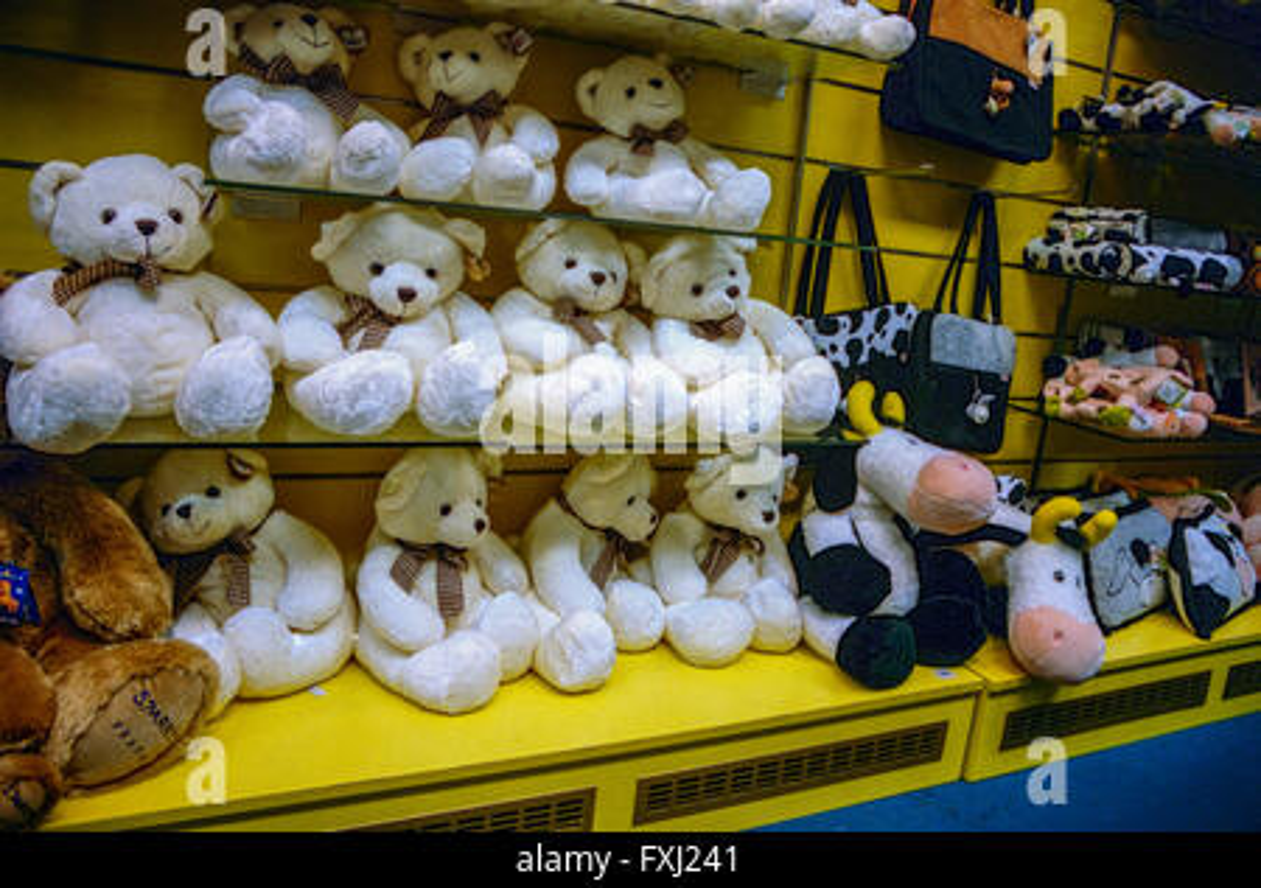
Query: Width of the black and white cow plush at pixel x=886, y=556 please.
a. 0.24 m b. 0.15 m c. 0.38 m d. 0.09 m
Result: a
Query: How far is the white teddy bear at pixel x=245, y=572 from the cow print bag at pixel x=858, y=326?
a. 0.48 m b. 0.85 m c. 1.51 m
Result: b
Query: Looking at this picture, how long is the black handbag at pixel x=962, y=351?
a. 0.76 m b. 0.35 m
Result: b
